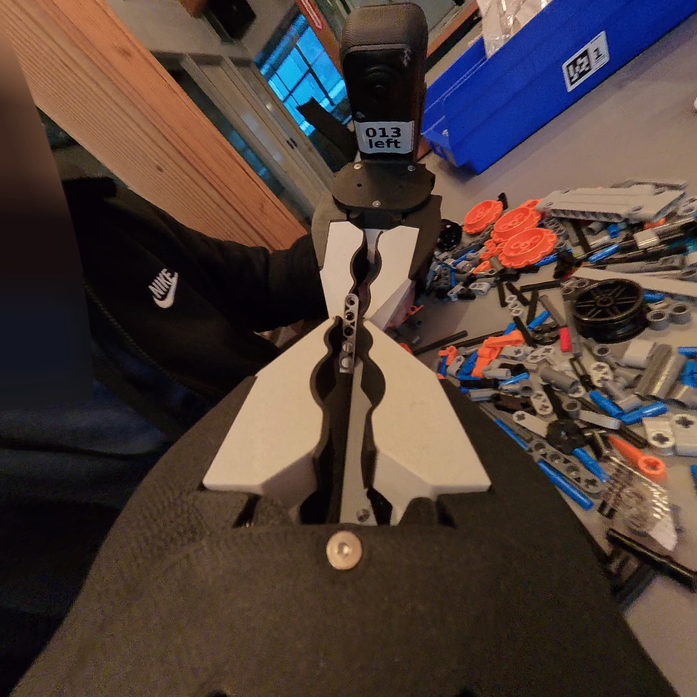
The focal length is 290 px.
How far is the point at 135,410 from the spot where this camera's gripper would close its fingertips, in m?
0.200

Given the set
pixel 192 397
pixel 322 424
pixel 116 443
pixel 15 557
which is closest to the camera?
pixel 322 424

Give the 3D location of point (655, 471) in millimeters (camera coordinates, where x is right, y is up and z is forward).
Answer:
(119, -48, 114)

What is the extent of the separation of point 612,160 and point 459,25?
167.1 centimetres

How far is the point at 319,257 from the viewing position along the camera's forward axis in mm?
196

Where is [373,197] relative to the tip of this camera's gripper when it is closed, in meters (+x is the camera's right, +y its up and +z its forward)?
(0.017, 0.092, 0.054)

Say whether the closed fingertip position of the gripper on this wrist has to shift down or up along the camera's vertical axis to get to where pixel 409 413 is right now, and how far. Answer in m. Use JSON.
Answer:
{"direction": "down", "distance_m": 0.033}

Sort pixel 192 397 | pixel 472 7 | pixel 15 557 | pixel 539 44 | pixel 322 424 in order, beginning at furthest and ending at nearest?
pixel 472 7, pixel 539 44, pixel 192 397, pixel 15 557, pixel 322 424

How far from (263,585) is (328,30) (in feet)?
18.123

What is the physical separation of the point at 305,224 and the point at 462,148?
4.239 m

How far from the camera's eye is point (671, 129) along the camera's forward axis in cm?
22.6

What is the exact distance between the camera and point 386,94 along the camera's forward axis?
6.58 inches

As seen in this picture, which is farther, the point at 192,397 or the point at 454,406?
the point at 192,397

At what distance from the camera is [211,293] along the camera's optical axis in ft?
1.168

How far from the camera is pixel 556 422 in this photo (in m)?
0.144

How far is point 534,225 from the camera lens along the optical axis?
0.248 metres

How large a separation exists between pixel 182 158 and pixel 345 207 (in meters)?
0.569

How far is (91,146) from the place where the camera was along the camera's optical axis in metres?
0.582

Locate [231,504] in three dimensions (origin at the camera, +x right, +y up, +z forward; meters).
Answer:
(-0.024, -0.032, 0.060)

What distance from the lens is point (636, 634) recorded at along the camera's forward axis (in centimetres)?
9.9

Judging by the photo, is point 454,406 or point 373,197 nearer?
point 454,406

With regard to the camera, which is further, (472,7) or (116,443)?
(472,7)

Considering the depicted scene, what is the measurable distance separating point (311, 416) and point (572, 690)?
63mm

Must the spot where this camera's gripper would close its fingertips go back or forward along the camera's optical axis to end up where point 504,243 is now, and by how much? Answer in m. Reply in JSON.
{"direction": "forward", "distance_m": 0.107}

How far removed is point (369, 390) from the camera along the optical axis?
0.109 meters

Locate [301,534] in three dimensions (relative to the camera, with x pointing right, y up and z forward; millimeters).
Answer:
(-8, -33, 51)

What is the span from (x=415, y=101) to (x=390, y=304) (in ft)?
0.390
